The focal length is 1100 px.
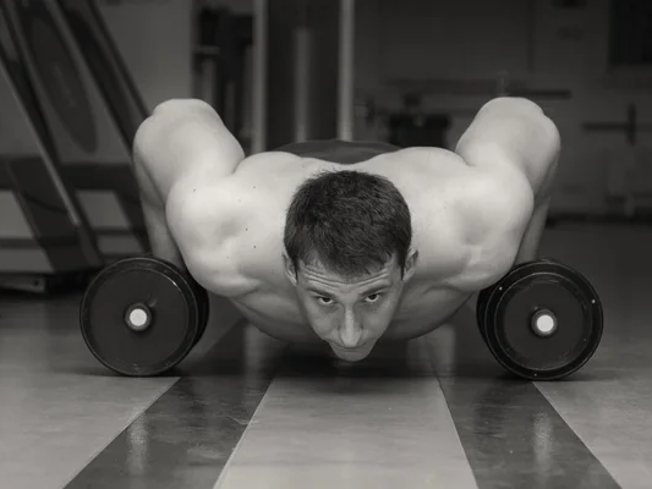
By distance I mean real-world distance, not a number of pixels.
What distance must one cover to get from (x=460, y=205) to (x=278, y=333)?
59 centimetres

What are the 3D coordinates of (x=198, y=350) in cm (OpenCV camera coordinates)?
(-39, 32, 334)

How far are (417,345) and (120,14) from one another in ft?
13.5

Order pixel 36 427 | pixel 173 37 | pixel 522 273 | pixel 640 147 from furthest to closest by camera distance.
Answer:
pixel 640 147 → pixel 173 37 → pixel 522 273 → pixel 36 427

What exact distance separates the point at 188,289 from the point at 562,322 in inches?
36.4

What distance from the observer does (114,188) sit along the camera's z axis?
588 centimetres

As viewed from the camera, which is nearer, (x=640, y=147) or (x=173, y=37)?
(x=173, y=37)

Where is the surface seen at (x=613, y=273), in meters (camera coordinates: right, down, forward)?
(1.66, 0.17, 6.31)

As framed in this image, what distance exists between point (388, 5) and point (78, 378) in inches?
470

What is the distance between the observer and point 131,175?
5962mm

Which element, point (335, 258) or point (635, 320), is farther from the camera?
point (635, 320)

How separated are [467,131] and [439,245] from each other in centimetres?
52

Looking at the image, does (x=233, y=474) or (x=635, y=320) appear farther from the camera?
(x=635, y=320)

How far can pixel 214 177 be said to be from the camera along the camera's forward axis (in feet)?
8.49

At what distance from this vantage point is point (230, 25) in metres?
9.74

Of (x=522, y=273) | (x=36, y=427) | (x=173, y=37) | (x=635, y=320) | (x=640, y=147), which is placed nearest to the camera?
(x=36, y=427)

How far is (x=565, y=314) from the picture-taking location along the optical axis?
2.69 metres

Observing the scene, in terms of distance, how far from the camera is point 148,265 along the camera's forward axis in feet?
8.94

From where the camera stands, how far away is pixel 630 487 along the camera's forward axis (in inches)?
70.8

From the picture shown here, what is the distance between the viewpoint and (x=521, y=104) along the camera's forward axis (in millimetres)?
3033

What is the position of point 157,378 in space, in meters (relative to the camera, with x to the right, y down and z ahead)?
(-0.43, 0.34, 2.79)

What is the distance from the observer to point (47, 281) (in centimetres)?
473

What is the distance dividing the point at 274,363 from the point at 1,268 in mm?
1955
